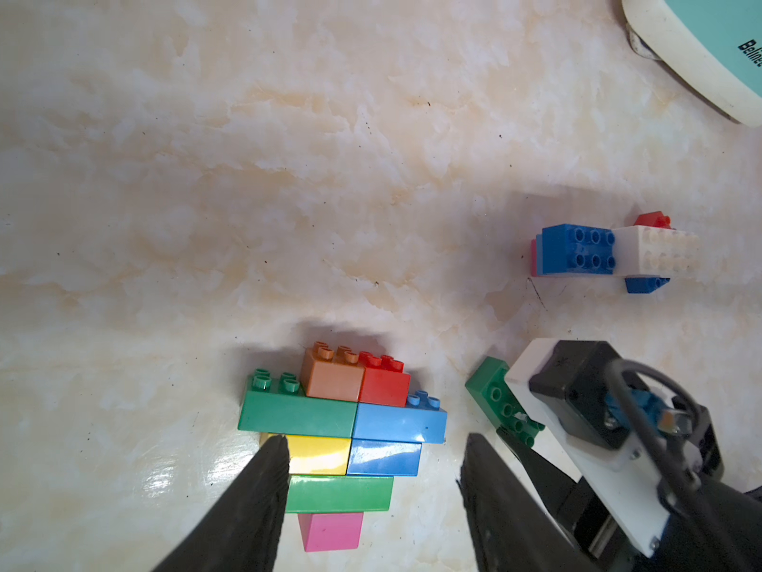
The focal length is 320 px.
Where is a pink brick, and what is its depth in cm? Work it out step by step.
Location: (328, 531)
Edges: (301, 532), (360, 532)
Apparent size = 360 - 301 = 59 px
Actual size ≈ 3.3 cm
Distance = focal length · actual size / apparent size = 320 · 3.3 / 59 = 17.9 cm
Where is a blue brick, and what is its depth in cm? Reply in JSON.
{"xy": [376, 457], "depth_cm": 18.7}
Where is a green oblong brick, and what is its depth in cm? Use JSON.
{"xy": [319, 493], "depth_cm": 17.4}
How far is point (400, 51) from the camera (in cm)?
24.2
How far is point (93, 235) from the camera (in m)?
0.170
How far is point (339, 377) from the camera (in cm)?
18.1
